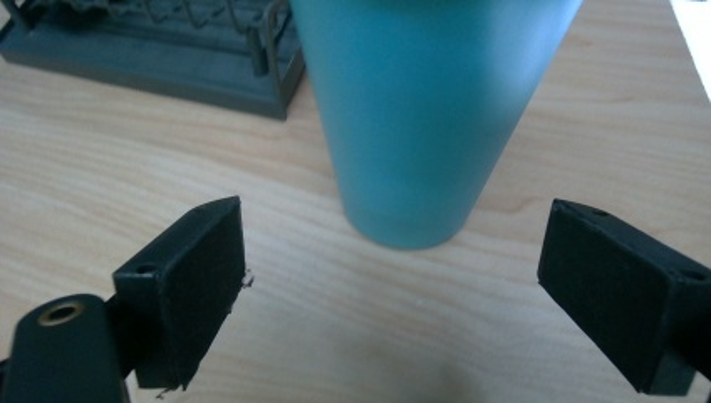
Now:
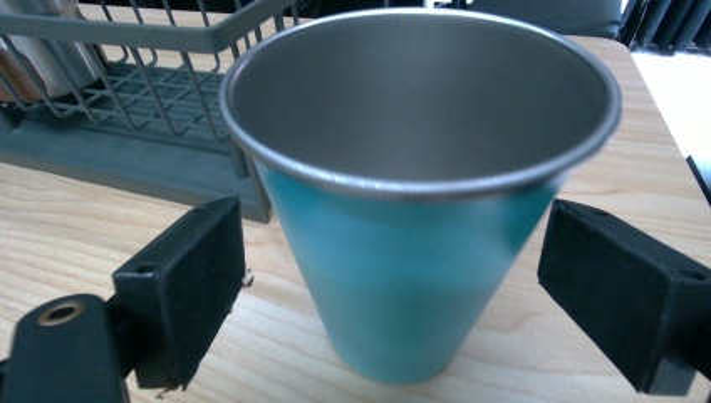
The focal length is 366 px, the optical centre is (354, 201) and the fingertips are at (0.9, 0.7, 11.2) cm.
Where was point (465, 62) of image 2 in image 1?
out of view
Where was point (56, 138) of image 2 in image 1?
[73, 39]
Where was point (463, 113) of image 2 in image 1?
out of view
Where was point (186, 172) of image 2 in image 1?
[206, 71]
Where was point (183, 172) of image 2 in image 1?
[203, 71]
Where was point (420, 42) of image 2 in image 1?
out of view
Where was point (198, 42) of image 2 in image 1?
out of view
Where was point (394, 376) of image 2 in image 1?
[406, 240]
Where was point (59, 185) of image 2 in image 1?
[80, 87]
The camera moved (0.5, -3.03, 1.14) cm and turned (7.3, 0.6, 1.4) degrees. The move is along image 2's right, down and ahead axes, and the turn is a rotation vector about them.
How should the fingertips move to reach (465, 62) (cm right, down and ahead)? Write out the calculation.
Match in image 1: out of view, so can't triangulate
Estimated depth ~ 11.7 cm
Right of the camera = (x - centre x) * depth / focal length = (465 - 354) * 11.7 / 366 = 3.5 cm
Down from the camera = (y - centre y) * depth / focal length = (62 - 201) * 11.7 / 366 = -4.4 cm
From the fingertips = (right, down, depth) - fingertips = (3.5, -4.4, 11.7) - (0.9, 0.7, 11.2) = (2.6, -5.1, 0.5) cm
Would the fingertips close on that exact spot? no
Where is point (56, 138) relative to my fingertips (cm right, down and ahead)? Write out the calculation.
Match in image 1: (73, 39)
Lens distortion: small
Corrected for the turn = (73, 39) rotated by (-7.3, -0.6, -1.4) degrees = (77, 98)
Shift in y = 98 - 138 = -40 px
Pixels from centre = 98 - 201 = -103 px
Depth = (focal length * move down - pixels from centre * move ahead) / shift = (366 * (-3.03) - (-103) * 1.14) / (-40) = (-1108.98 - (-117.42)) / (-40) = -991.56 / (-40) = 24.8 cm
Right of the camera ~ -20.5 cm
Down from the camera ~ -4.3 cm
From the fingertips = (right, down, depth) - fingertips = (-20.5, -4.3, 24.8) - (0.9, 0.7, 11.2) = (-21.4, -5.0, 13.6) cm
Would the fingertips close on that exact spot? no
